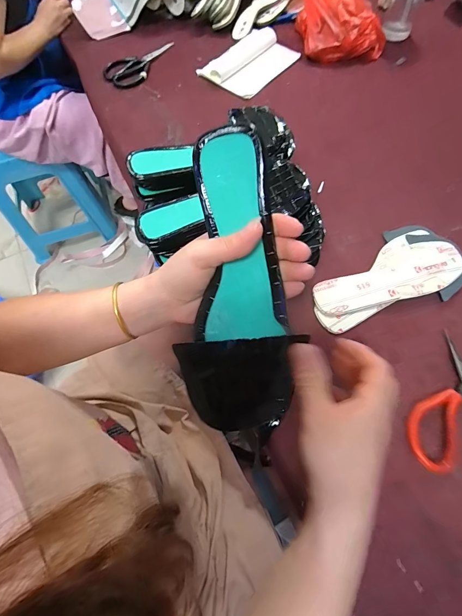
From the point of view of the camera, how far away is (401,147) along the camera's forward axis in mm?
623

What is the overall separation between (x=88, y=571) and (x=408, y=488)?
14.99 inches

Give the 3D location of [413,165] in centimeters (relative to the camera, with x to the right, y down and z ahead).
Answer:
(34.2, -26.9, 60.7)

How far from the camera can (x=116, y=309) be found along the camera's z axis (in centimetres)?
30.6

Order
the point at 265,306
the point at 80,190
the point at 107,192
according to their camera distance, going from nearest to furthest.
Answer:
the point at 265,306, the point at 80,190, the point at 107,192

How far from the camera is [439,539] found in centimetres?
39.1

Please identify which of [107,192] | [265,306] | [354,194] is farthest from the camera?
[107,192]

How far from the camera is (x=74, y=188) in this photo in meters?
1.126

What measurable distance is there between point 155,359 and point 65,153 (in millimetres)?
758

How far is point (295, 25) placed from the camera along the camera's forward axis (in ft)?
2.567

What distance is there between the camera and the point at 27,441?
19.0 centimetres

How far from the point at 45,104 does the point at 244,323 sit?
92.7 centimetres

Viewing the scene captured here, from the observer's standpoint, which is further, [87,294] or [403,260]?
[403,260]

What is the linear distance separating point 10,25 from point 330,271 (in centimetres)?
95.1

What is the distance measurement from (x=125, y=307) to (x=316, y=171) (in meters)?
0.475

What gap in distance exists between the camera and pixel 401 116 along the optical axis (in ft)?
2.160

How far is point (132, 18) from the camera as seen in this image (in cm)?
76.5

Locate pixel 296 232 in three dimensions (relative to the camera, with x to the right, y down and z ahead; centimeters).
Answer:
(5.2, -6.1, 25.8)

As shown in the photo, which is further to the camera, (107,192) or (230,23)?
(107,192)

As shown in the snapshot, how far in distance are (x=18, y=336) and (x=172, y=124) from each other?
21.67 inches

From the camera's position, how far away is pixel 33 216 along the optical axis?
1.416 meters

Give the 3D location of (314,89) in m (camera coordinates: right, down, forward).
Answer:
(0.183, -0.484, 0.697)

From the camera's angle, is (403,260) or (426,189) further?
(426,189)
